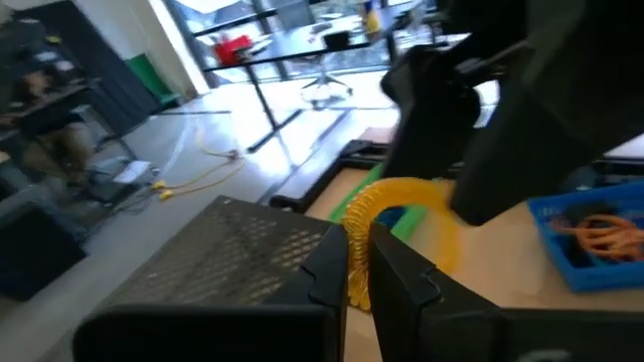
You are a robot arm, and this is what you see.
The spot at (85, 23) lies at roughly 149 in from the camera.
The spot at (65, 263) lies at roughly 90 in from the camera.
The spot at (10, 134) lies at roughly 100 in from the camera.
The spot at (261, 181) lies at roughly 99 in from the camera.
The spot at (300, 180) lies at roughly 93 in from the camera.
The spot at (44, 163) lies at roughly 112 in from the camera.
